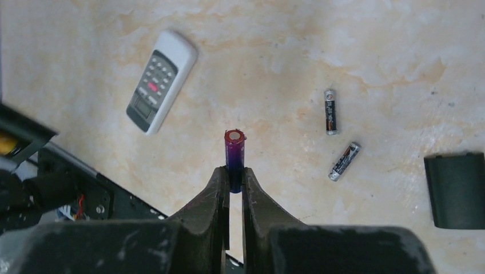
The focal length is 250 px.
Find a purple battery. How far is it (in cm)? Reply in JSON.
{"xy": [234, 137], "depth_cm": 12.9}
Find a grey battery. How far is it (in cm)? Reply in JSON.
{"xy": [352, 150], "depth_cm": 23.1}
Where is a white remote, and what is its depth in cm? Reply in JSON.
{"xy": [174, 54], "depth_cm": 28.7}
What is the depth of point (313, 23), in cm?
23.4
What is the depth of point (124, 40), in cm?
33.6
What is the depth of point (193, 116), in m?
0.31
